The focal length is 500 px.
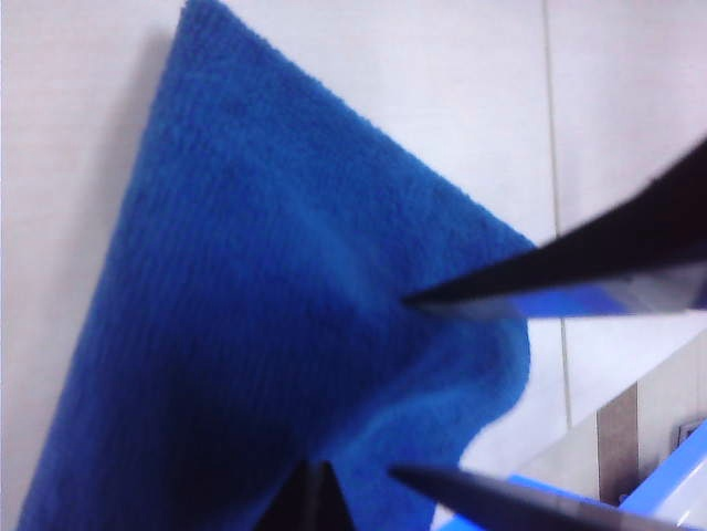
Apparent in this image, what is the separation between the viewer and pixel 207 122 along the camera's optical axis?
123mm

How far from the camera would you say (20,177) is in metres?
0.120

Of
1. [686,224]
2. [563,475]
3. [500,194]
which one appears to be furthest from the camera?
[563,475]

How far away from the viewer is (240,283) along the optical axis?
0.393 ft

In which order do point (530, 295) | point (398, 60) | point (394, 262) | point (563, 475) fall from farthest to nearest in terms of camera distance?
point (563, 475)
point (398, 60)
point (394, 262)
point (530, 295)

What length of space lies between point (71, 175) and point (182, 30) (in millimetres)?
46

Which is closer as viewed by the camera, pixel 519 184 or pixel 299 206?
pixel 299 206

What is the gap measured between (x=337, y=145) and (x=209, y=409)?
0.255ft

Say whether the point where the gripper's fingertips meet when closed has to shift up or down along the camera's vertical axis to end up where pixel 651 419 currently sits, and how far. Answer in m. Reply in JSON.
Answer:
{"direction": "down", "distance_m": 0.064}

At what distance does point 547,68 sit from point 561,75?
1.2 cm

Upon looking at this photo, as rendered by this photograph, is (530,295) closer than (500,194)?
Yes

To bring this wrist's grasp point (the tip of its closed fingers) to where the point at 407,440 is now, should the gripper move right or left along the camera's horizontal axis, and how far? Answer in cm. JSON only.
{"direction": "right", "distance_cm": 2.3}

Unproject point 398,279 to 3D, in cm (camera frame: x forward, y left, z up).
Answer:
(14.8, -1.0, -0.4)

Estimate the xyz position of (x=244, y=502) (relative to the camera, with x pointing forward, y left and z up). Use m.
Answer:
(0.116, 0.027, -0.054)

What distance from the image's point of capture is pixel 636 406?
1.056 feet

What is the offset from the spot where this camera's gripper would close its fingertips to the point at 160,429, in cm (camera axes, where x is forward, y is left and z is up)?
(1.4, 3.5, 0.3)

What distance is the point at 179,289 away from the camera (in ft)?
0.373

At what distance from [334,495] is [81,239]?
0.301 feet

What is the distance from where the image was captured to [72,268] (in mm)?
128

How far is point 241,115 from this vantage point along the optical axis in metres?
0.128

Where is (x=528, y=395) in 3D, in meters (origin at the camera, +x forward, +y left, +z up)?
(0.249, -0.082, -0.064)

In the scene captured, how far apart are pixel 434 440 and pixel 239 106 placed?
0.114 metres

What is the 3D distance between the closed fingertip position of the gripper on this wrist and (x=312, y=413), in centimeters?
3.3

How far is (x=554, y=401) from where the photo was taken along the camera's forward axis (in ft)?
0.864

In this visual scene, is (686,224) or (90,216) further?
(90,216)

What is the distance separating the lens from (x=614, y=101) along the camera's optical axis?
0.279 m

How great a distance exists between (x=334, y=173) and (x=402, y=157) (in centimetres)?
2.5
